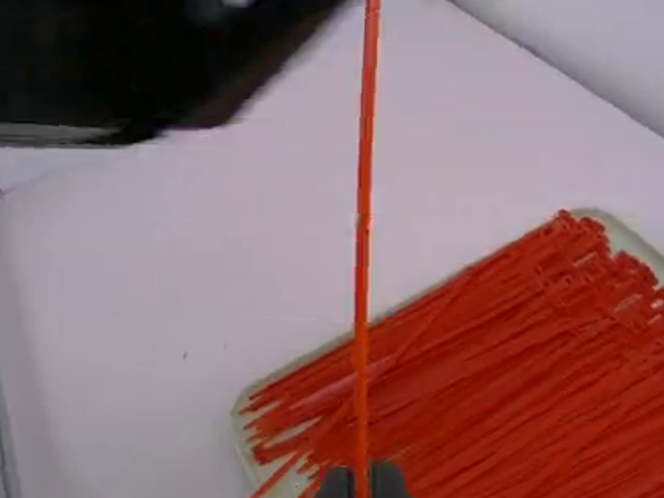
What distance is pixel <205, 494> from the camera at? Reply in plain English.
=> Pixel <205, 494> sits 43.9 centimetres from the camera.
Distance from camera to pixel <235, 415> minus distance to pixel <554, 487>: what is it? Reply in plain English.
=> The range offset of pixel <235, 415> beyond pixel <554, 487> is 8.1 centimetres.
Guess how far pixel <549, 210> is from the lens. Reply in plain English.
=> By my estimate, pixel <549, 210> is 56.1 centimetres from the camera.
Pixel <526, 171> to pixel <235, 415>, how far? Reply in plain English.
=> The Euclidean distance from pixel <526, 171> to pixel <235, 415> measures 36.2 centimetres.
Which one is deeper in the image, pixel <526, 171> or pixel <276, 27>? Reply in plain English.
=> Seen from the camera, of pixel <276, 27> and pixel <526, 171> the further one is pixel <526, 171>.
